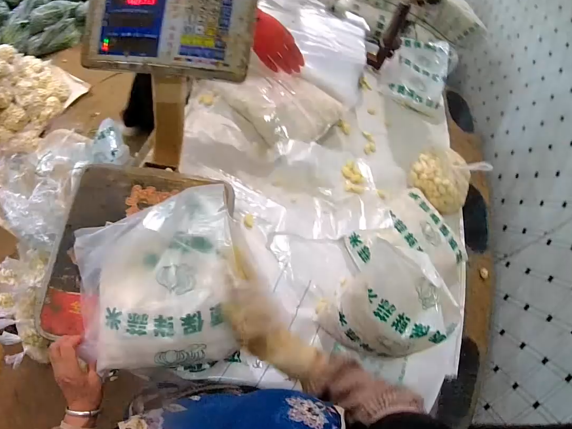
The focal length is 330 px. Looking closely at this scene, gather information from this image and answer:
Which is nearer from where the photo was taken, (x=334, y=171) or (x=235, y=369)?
(x=235, y=369)

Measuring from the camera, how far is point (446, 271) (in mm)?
670

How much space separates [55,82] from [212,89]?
1.329m

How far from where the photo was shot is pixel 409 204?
0.728 meters

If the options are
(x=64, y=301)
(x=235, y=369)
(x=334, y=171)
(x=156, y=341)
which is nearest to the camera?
(x=156, y=341)

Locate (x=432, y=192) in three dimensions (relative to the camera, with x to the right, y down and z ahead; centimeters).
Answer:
(37.2, -5.1, 75.6)

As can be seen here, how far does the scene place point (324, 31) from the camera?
34.93 inches

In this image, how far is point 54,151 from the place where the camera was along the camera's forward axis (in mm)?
917

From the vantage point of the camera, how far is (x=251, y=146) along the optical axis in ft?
2.358

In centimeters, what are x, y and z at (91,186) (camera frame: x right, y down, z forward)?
(-33.9, -5.1, 49.8)

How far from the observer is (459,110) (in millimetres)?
1080

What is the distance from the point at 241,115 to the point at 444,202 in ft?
1.825

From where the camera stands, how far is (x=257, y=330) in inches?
15.80

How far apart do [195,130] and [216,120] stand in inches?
2.45

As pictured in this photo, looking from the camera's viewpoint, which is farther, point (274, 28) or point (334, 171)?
point (334, 171)

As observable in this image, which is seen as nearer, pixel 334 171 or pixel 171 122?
pixel 171 122

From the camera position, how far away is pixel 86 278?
1.229 ft

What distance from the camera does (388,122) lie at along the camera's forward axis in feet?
2.944

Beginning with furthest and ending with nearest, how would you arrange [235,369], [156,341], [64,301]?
[235,369], [64,301], [156,341]

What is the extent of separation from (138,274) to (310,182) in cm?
44.4

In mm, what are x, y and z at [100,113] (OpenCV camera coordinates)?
(-960, -547, 1459)

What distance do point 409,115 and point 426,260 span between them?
1.926ft

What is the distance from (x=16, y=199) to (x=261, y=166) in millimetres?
783
